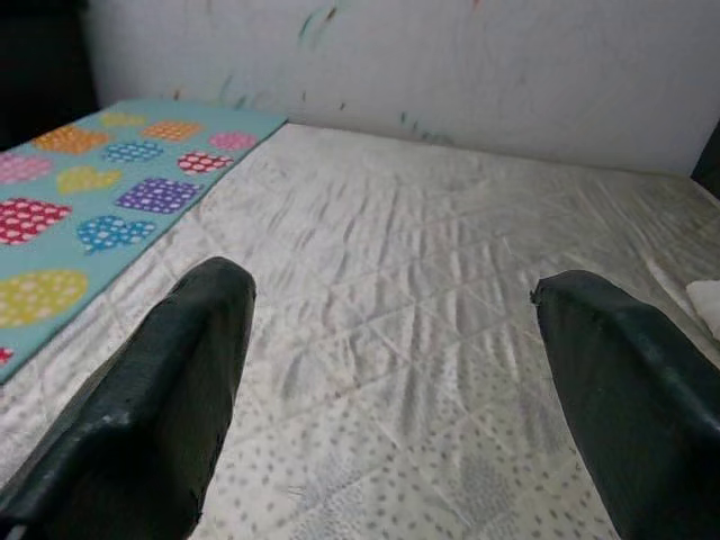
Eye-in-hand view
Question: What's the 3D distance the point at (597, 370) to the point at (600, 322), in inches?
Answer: 0.3 inches

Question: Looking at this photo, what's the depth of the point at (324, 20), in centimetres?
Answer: 127.4 centimetres

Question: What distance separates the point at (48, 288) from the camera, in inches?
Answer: 26.4 inches

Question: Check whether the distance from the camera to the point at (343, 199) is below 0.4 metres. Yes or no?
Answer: no

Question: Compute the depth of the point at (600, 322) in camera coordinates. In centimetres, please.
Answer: 7.7 centimetres

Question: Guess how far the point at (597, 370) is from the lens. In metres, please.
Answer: 0.078 metres

